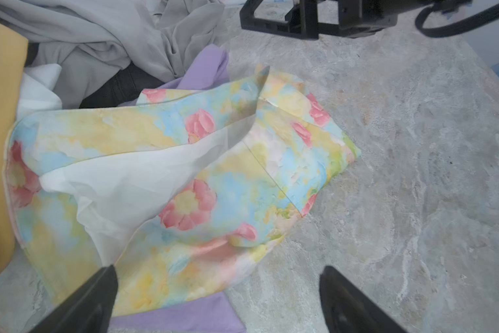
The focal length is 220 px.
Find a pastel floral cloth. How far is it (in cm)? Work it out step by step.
Position in the image: (214, 169)
Edge pixels: (13, 227), (352, 161)
Size in pixels = √((352 − 13)² + (227 − 161)²) = 345 px
Physical size ≈ 32.3 cm
Distance from the camera = focal length × physical size / size in pixels = 220 × 32.3 / 345 = 20.6 cm
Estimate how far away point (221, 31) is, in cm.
40.4
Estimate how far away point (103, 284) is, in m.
0.082
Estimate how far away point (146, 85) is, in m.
0.303
